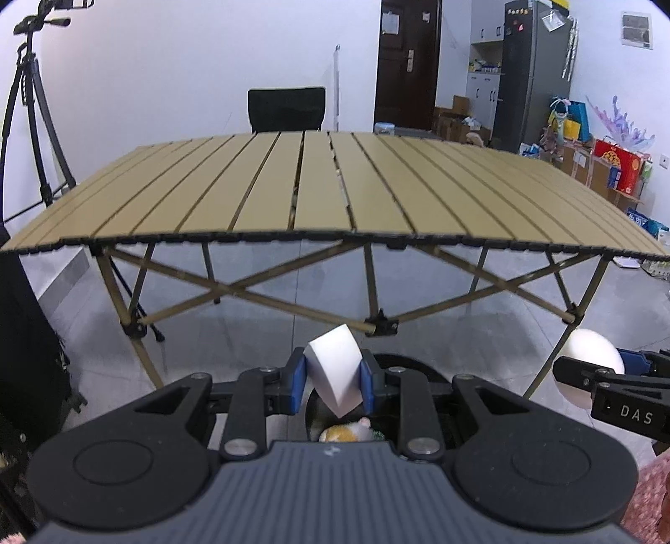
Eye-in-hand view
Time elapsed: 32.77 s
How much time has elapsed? 32.77 s
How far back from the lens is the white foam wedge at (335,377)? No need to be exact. 5 in
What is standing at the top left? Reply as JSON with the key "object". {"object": "tripod"}
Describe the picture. A black gripper with blue-tipped jaws holds a small white block in front of a tan folding slatted table in a white-walled room, with another gripper holding a white rounded object at the right.
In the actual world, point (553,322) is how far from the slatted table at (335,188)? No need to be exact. 37 in
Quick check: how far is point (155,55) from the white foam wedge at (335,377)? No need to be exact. 85 in
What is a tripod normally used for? Holding a camera steady
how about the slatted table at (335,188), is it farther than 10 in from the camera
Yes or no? yes
